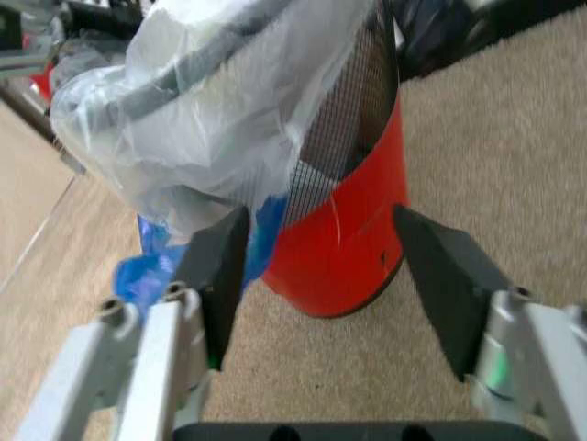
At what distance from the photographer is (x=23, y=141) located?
1.454 m

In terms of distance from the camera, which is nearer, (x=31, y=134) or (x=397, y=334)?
(x=397, y=334)

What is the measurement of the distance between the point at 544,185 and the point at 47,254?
160.8 cm

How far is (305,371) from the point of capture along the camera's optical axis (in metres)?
0.370

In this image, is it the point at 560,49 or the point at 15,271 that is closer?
the point at 560,49

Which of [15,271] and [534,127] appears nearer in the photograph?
[534,127]

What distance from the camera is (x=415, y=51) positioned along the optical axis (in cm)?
47.6

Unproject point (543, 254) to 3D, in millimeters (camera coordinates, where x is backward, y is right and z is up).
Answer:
(-289, 248, -24)

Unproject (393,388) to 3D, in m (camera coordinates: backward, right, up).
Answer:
(-0.307, 0.106, -0.129)

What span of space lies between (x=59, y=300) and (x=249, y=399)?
88.2cm

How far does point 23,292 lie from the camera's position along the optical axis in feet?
3.931

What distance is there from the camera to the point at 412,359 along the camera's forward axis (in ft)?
1.018

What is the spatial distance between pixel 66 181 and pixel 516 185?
1.935 meters

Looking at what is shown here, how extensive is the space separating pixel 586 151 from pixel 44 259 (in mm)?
1642

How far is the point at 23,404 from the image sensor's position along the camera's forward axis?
2.470 ft

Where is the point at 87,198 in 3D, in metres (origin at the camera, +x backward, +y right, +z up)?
(-1.294, -0.889, 0.077)

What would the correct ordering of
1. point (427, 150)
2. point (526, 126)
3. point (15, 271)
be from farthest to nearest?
1. point (15, 271)
2. point (427, 150)
3. point (526, 126)

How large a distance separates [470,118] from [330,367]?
31.1cm

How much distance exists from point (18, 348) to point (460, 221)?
1.272 metres

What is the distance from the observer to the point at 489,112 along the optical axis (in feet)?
1.280

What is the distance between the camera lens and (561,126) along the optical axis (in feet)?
1.089

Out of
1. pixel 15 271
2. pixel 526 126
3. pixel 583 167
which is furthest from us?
pixel 15 271

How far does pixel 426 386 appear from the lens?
11.49 inches
